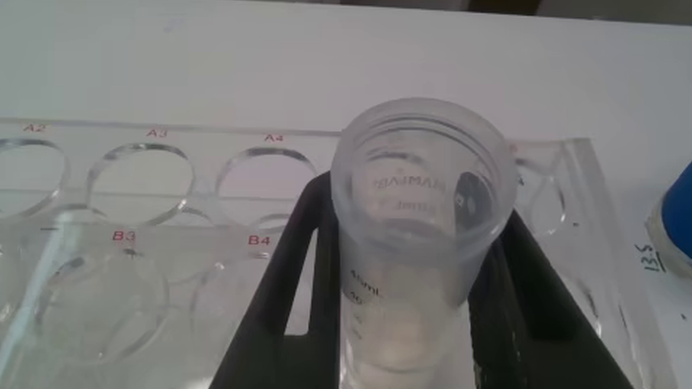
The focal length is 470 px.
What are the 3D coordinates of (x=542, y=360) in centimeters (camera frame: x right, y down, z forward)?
(3.2, 2.7, 7.4)

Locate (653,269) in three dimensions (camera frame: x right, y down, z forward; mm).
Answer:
(136, 33, 200)

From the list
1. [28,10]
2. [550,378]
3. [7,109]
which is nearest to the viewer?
[550,378]

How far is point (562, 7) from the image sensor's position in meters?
1.262

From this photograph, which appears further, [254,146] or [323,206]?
[254,146]

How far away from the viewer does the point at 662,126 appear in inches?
9.82

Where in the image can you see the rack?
(119, 220)

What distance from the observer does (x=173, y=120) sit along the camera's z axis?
0.234 m

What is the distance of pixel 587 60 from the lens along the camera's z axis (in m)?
0.276

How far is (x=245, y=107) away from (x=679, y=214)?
20.9 cm

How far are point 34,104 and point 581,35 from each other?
30.9cm

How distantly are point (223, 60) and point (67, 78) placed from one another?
79 millimetres

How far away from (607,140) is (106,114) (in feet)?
0.833

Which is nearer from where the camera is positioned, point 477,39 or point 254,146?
point 254,146

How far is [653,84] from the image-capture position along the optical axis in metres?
0.268

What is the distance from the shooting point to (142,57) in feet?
0.842

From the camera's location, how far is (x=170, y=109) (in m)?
0.238

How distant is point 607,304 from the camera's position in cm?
19.0
